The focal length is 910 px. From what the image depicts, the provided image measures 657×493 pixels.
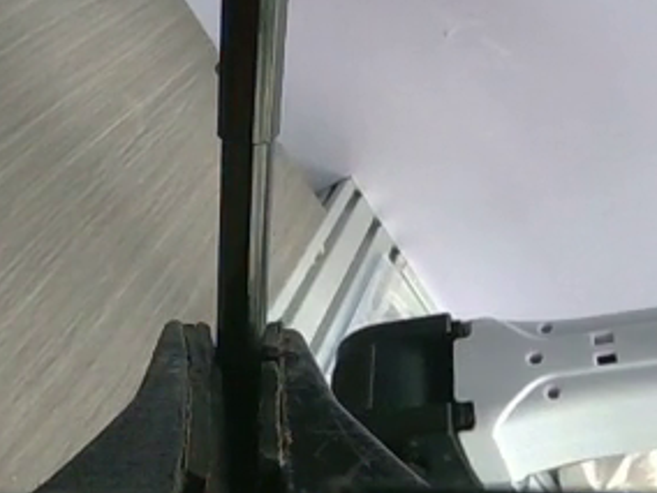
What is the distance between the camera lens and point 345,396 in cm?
42.8

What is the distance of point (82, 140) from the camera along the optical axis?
500mm

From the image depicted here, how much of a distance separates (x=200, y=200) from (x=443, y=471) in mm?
252

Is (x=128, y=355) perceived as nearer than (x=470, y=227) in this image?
Yes

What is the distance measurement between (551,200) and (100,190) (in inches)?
14.83

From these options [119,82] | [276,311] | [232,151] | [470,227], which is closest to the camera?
[232,151]

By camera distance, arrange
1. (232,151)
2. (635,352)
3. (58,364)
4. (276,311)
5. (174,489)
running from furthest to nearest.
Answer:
1. (276,311)
2. (58,364)
3. (635,352)
4. (232,151)
5. (174,489)

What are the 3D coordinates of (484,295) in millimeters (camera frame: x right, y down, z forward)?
(132, 41, 788)

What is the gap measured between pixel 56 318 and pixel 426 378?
0.592ft

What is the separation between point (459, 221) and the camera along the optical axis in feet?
2.475

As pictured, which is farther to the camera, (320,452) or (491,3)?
(491,3)

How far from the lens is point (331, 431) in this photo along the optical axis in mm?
99

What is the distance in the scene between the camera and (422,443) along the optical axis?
15.68 inches

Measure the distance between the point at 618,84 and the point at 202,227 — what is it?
31.9cm

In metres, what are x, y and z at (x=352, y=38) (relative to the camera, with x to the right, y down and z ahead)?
(0.017, -0.156, 0.685)

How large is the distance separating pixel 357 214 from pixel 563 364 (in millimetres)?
363

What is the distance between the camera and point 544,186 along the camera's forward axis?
2.364 ft

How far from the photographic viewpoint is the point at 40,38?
1.651 ft

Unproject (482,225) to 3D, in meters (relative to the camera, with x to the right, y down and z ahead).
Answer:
(0.124, -0.017, 0.752)

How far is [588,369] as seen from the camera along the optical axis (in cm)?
39.2

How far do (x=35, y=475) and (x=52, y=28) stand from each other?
25.9 cm

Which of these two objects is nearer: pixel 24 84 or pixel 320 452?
pixel 320 452

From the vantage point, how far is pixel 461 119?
704mm
